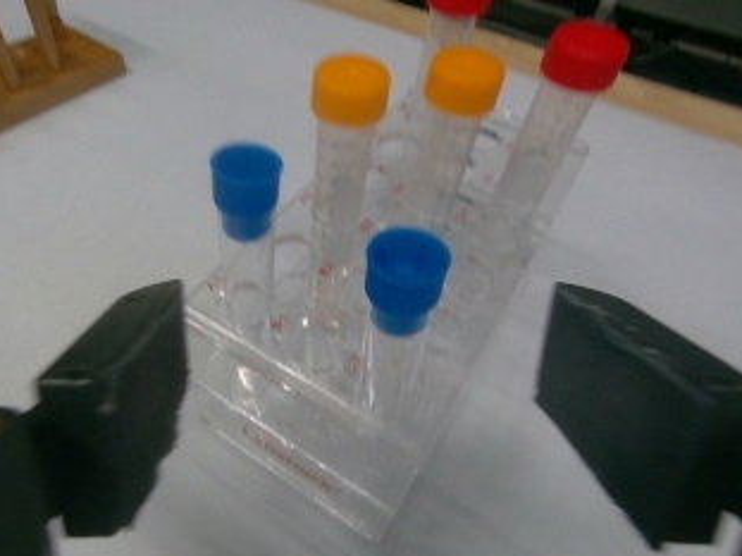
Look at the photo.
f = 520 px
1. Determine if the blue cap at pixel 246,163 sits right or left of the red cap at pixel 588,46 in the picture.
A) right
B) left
B)
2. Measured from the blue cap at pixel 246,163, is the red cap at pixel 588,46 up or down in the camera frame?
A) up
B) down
A)
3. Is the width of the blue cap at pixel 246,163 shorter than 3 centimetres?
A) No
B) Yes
B)
